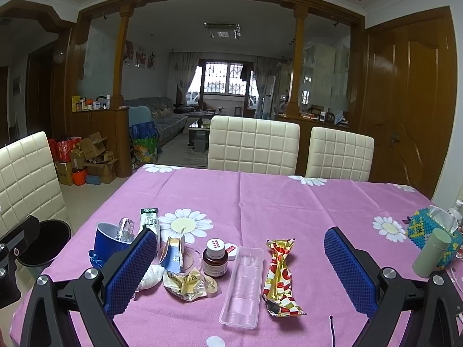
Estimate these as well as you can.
Going by the photo, to move the brown pill bottle to where the blue cup is, would you go right or left?
(A) right
(B) left
(B) left

From this view, does the brown pill bottle appear narrower than 0.9 inches?
(A) Yes
(B) No
(B) No

